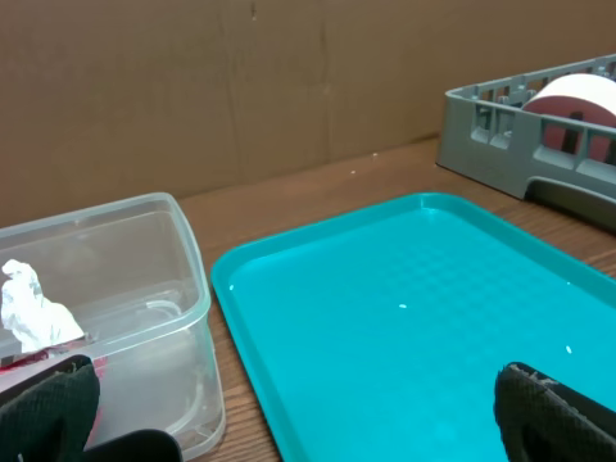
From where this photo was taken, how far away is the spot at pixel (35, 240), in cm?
32.9 cm
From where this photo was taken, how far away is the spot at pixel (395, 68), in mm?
643 mm
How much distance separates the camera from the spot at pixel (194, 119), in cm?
56.4 cm
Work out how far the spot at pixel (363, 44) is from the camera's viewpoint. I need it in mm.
607 mm
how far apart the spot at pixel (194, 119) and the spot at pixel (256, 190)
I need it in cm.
12.9 cm
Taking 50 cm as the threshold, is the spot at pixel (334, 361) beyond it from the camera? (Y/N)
N
